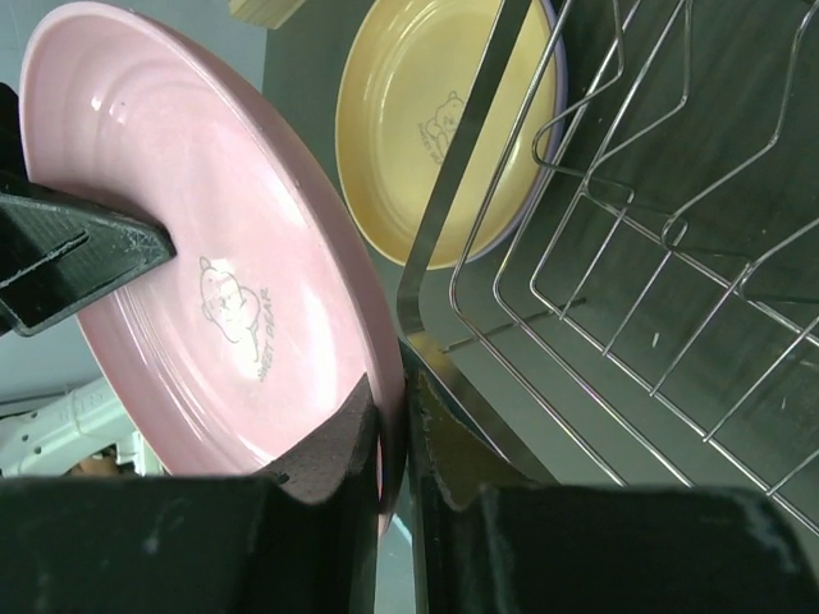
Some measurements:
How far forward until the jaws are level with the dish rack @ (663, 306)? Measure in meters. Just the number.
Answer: 0.085
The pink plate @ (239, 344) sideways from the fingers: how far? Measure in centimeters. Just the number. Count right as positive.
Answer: -6.3
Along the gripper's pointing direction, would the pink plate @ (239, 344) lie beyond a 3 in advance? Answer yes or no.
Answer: No.
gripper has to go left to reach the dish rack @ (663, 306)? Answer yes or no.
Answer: No.
